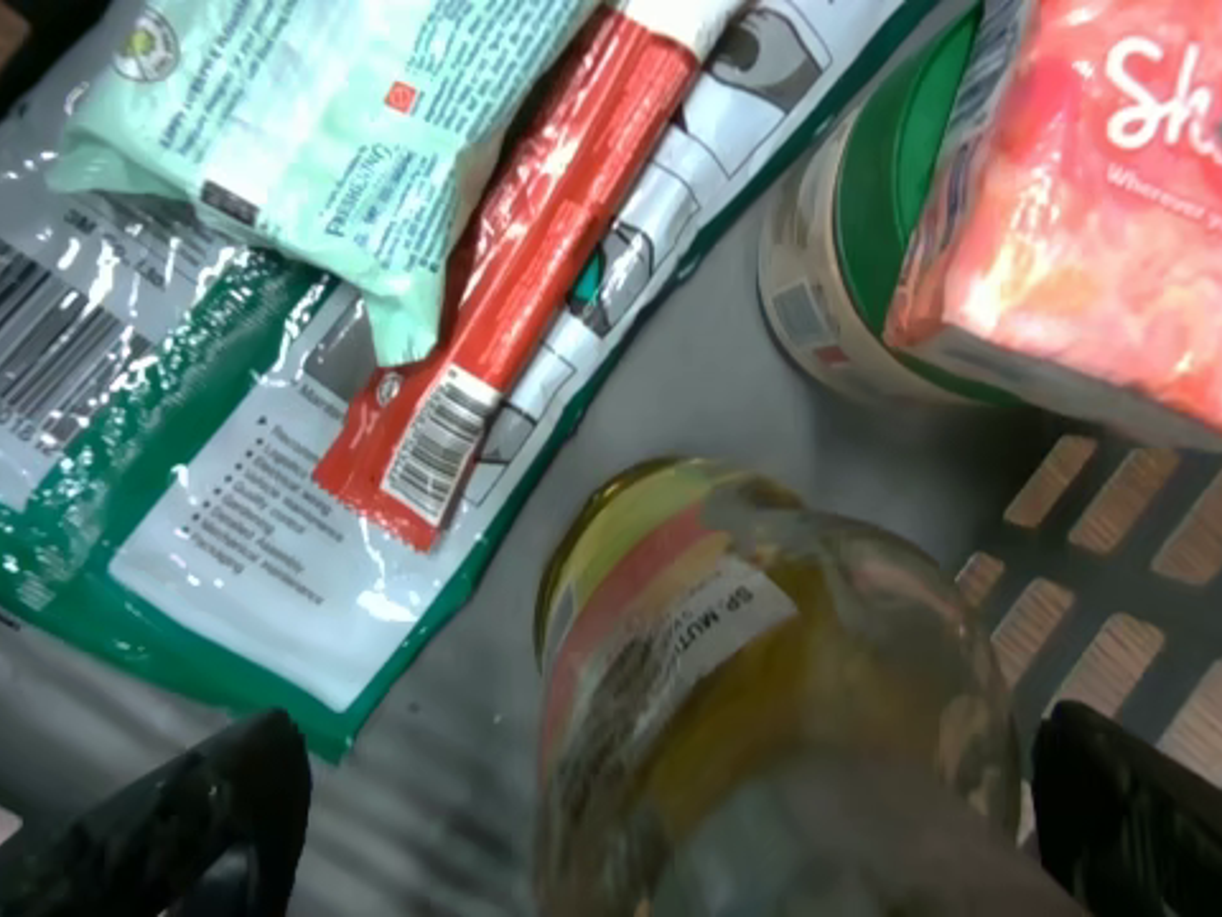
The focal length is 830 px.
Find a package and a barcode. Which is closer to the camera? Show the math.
Package: at (1136, 284), depth ≈ 10.0 cm
Barcode: at (434, 457), depth ≈ 17.8 cm
Comparison: 10.0 < 17.8
Answer: package
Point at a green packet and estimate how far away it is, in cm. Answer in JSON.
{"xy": [118, 365], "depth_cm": 17.6}
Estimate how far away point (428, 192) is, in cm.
15.6
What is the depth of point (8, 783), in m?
0.18
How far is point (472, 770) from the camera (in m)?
0.20
